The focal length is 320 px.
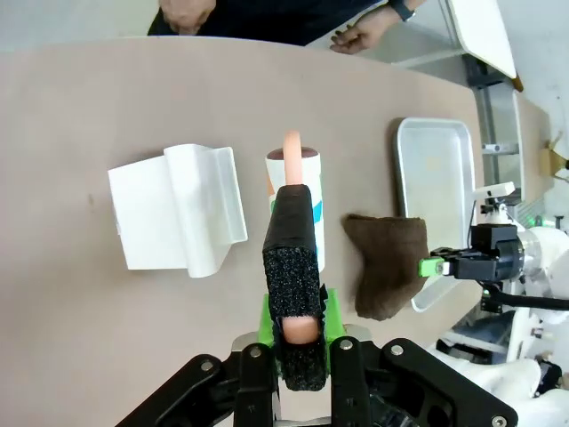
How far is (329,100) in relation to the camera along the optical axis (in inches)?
17.38

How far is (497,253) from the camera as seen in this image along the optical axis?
368mm

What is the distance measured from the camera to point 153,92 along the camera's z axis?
0.300 metres

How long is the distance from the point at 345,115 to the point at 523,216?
1.871 metres

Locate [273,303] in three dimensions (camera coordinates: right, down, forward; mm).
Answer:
(-7, 28, 121)

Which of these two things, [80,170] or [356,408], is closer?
[356,408]

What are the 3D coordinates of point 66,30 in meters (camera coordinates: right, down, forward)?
(-0.786, -0.696, 0.761)

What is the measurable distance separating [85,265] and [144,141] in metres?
0.141

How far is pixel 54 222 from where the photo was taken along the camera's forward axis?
25.4 centimetres

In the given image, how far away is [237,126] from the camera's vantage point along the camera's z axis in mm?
363

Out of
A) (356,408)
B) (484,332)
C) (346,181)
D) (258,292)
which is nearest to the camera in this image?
(356,408)

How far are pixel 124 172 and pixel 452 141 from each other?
26.98 inches

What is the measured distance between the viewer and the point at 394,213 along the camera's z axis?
1.793 ft

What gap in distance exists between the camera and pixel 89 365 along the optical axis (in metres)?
0.278

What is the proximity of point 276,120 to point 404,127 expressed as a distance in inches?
10.51

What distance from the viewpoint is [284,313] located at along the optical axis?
4.77 inches

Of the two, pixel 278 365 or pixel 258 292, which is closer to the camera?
pixel 278 365

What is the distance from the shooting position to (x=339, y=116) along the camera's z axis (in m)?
0.454

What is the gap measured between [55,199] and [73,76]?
127mm

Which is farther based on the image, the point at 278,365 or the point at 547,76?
the point at 547,76

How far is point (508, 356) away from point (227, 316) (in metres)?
2.013

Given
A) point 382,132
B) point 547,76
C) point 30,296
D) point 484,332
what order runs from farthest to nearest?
1. point 547,76
2. point 484,332
3. point 382,132
4. point 30,296

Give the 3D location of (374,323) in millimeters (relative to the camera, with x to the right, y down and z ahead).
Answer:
(149, 166, 543)
